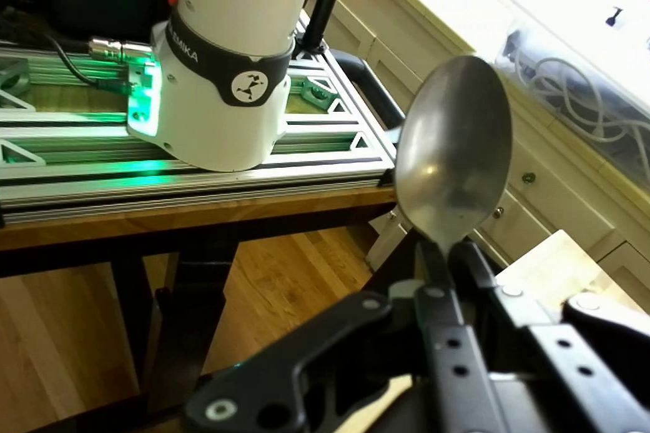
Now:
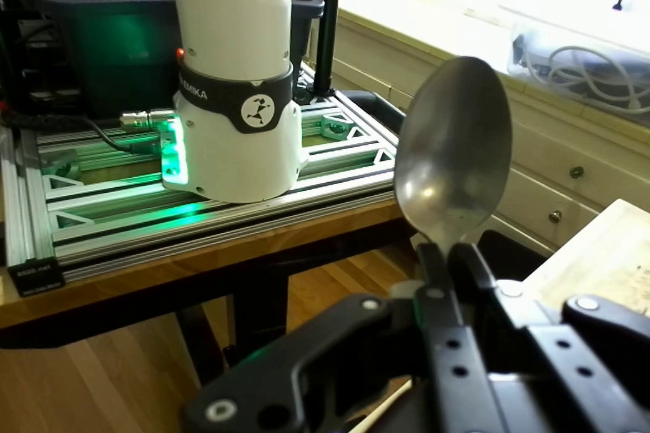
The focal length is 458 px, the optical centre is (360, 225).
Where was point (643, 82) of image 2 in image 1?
[612, 113]
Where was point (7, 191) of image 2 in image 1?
out of view
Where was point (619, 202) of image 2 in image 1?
[561, 233]
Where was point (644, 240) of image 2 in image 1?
[572, 276]
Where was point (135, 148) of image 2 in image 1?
[102, 84]
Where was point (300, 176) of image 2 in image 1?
[274, 149]
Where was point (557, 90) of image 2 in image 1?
[535, 95]
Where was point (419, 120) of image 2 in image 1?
moved
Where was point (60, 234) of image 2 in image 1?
[4, 171]
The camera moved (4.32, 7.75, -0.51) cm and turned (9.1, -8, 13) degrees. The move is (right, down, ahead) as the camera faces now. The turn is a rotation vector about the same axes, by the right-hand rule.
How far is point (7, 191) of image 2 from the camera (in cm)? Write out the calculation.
Match in image 1: out of view, so can't triangulate
Depth ≈ 49.4 cm
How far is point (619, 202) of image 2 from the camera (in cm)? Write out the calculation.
Match in image 1: (561, 233)
Lens distortion: small
Without the rotation = (561, 233) rotated by (-9.1, 8, -13) degrees = (649, 252)
Shift in y = 252 - 202 = 50 px
Pixels from centre = 252 - 225 = 27 px
Depth = (focal length × move down - pixels from centre × move ahead) / shift = (458 × 7.75 - 27 × (-0.51)) / 50 = (3549.5 - (-13.77)) / 50 = 3563.27 / 50 = 71.3 cm
